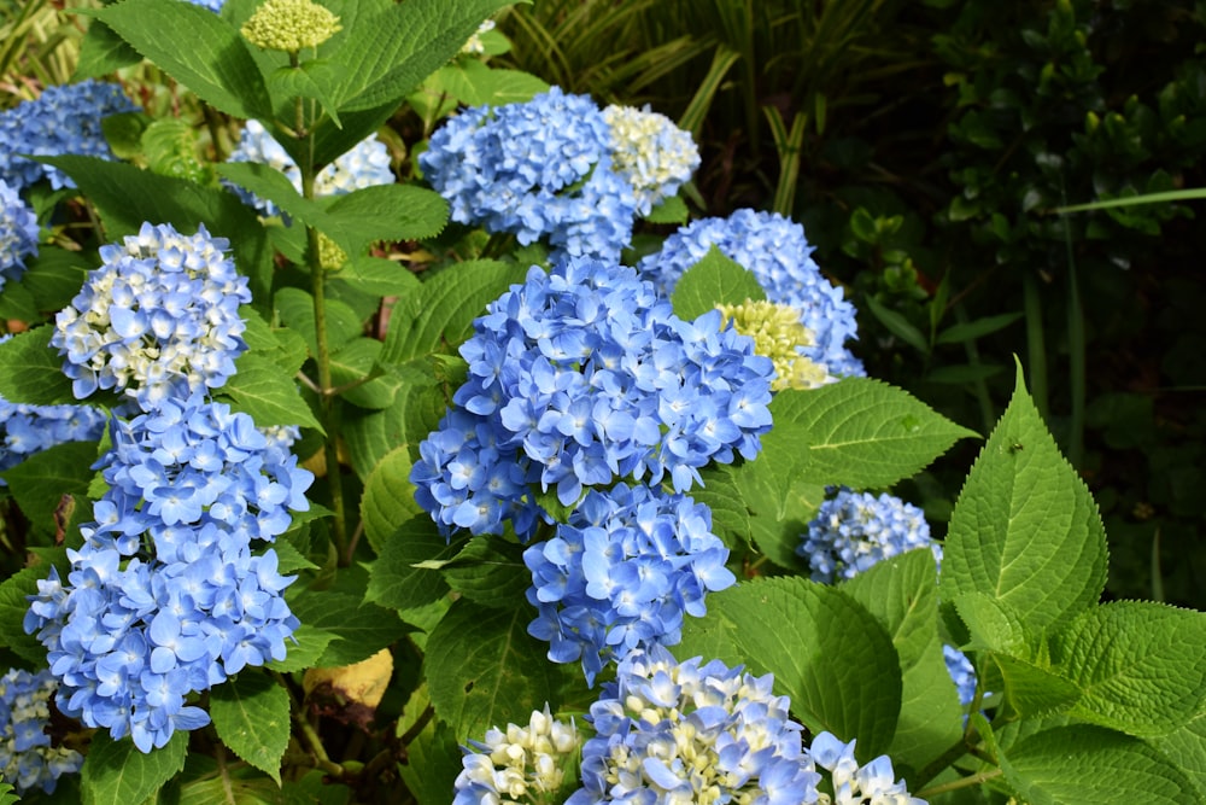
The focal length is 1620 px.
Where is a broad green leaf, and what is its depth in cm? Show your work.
Location: (1025, 525)
Opposite edges: (1018, 371), (1040, 629)
Span in pixels = sqrt((1040 - 1018)**2 + (629 - 371)**2) = 259 px
Physical span ~ 14.3 cm
Depth = focal length * physical span / span in pixels = 1620 * 14.3 / 259 = 89.4 cm
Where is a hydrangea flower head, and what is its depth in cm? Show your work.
Location: (589, 397)
Opposite edges: (422, 451), (751, 346)
Span in pixels = sqrt((751 - 422)**2 + (451 - 346)**2) = 345 px
Physical span ~ 17.5 cm
Depth = focal length * physical span / span in pixels = 1620 * 17.5 / 345 = 82.2 cm
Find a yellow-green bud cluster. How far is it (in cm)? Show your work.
Location: (778, 342)
Opposite edges: (743, 302), (818, 385)
Span in pixels = sqrt((818 - 743)**2 + (385 - 302)**2) = 112 px
Physical span ~ 7.2 cm
Depth = focal length * physical span / span in pixels = 1620 * 7.2 / 112 = 104.1 cm
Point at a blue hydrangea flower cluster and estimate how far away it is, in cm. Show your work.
Location: (171, 572)
Opposite edges: (109, 729), (236, 413)
Span in pixels = sqrt((236 - 109)**2 + (729 - 413)**2) = 341 px
Physical span ~ 18.2 cm
Depth = focal length * physical span / span in pixels = 1620 * 18.2 / 341 = 86.5 cm
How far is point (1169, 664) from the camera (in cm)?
82.8
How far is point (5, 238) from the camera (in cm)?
120.0
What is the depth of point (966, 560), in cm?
89.6
